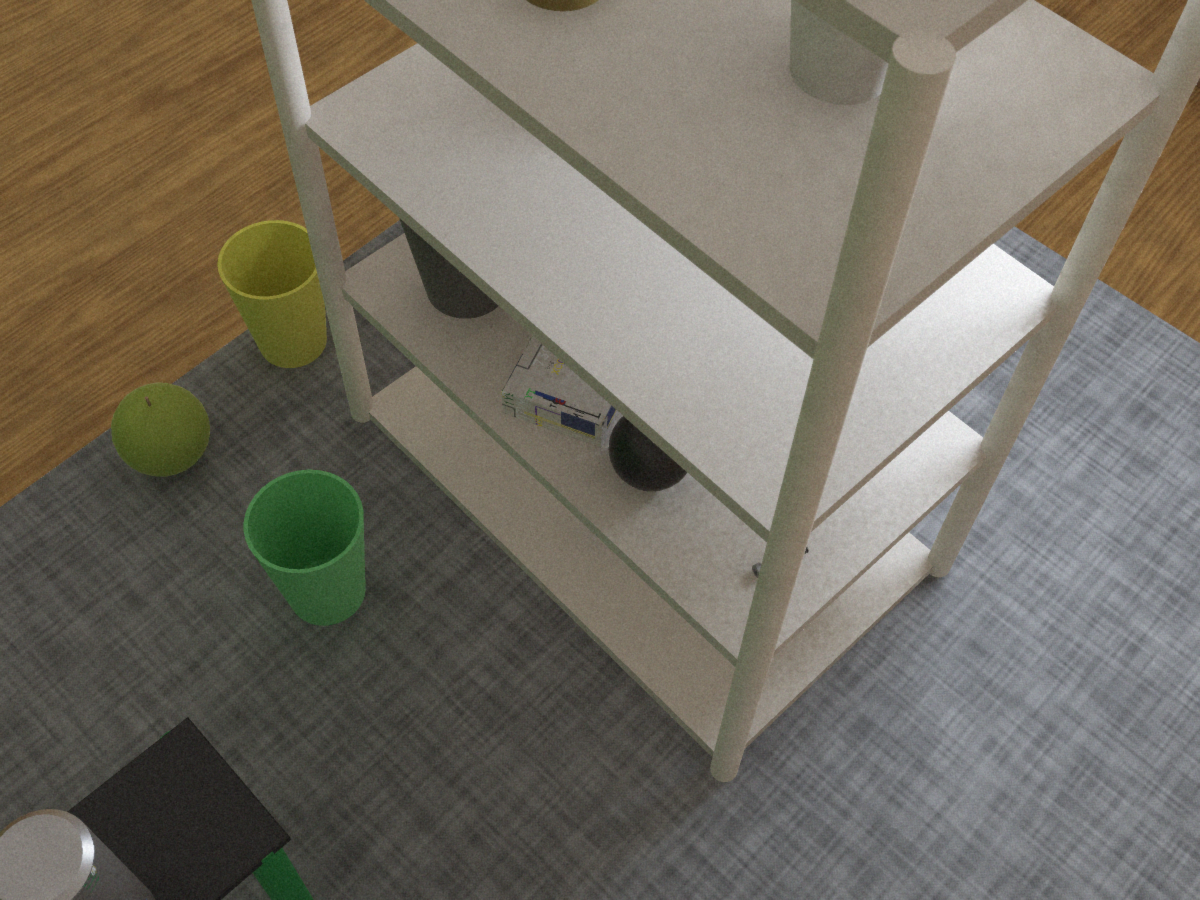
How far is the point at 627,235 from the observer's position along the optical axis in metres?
0.81

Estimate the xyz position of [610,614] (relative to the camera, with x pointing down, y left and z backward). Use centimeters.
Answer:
(12.5, -0.8, -103.7)

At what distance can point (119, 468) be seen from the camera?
3.650 ft

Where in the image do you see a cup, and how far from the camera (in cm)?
(273, 272), 115.5 cm

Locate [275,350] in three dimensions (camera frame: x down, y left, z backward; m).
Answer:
(-0.084, 0.273, -1.144)

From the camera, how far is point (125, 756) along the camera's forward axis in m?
0.98

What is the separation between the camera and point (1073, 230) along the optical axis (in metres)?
2.08

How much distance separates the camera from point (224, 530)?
1083 millimetres

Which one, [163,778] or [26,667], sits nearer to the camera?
[163,778]

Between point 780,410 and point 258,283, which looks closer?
point 780,410

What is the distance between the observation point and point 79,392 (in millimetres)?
1881

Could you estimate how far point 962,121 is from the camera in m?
0.64

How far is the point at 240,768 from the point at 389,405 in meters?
0.32

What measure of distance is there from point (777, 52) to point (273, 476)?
609 mm

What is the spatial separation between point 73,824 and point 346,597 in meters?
0.35

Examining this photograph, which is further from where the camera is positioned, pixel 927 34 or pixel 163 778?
pixel 163 778

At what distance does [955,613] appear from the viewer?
1056 millimetres

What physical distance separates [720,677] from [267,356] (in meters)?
0.47
